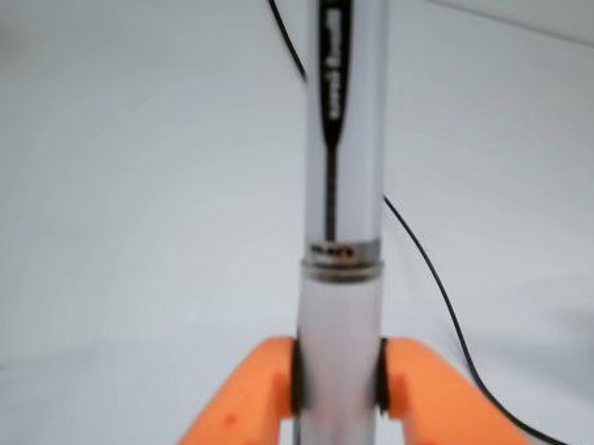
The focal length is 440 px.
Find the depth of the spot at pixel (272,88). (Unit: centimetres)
51.0cm.
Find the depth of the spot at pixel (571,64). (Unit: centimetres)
67.7cm.
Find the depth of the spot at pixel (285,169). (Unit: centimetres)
52.9cm.
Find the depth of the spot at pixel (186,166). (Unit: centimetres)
48.9cm.
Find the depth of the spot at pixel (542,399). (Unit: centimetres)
38.1cm.
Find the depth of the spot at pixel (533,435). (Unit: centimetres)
33.2cm.
